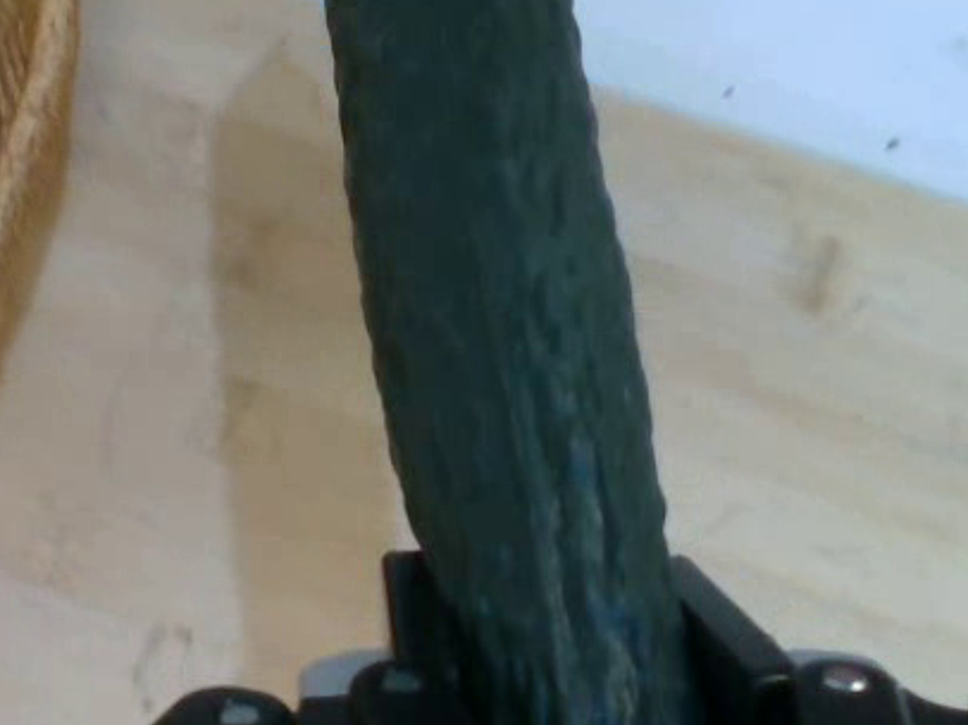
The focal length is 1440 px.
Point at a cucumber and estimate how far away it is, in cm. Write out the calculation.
Pixel: (497, 282)
Edges: (374, 358), (632, 316)
Size in the image = √((632 - 374)² + (358 - 316)²) = 261 px
True size ≈ 3.1 cm
Depth = focal length × true size / size in the image = 1440 × 3.1 / 261 = 17.1 cm
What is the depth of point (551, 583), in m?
0.153
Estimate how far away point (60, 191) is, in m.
0.399
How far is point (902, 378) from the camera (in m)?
0.368
